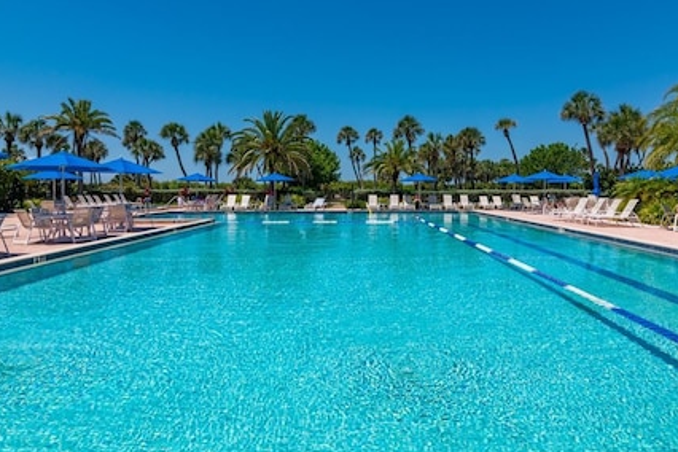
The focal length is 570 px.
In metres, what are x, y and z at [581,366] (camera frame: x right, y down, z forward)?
(2.05, 1.18, 4.81)

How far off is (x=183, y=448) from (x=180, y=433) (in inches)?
8.5

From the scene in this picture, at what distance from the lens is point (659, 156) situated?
2039 cm

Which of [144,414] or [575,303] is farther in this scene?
[575,303]

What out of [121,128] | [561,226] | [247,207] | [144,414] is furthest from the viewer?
[121,128]

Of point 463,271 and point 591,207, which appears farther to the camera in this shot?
point 591,207

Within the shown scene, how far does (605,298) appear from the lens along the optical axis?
7.65 meters

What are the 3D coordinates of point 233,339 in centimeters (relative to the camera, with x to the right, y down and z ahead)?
(-104, 111, 584)

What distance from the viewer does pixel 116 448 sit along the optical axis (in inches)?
137

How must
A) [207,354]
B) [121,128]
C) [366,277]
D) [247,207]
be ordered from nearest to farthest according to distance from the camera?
1. [207,354]
2. [366,277]
3. [247,207]
4. [121,128]

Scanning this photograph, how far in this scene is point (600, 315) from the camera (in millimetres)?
6677

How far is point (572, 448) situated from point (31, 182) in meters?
32.3

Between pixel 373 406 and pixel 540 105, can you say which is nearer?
pixel 373 406

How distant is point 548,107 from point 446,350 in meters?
52.0

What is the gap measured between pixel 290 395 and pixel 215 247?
10834 mm

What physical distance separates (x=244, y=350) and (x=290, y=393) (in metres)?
1.23

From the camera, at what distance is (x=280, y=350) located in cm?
542

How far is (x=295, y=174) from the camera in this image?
3409 cm

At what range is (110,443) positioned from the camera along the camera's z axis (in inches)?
139

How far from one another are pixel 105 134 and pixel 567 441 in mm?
37279

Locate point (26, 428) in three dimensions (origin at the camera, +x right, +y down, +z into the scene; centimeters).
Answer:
(-192, 124, 376)

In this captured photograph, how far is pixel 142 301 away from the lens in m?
7.82

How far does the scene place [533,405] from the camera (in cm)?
399
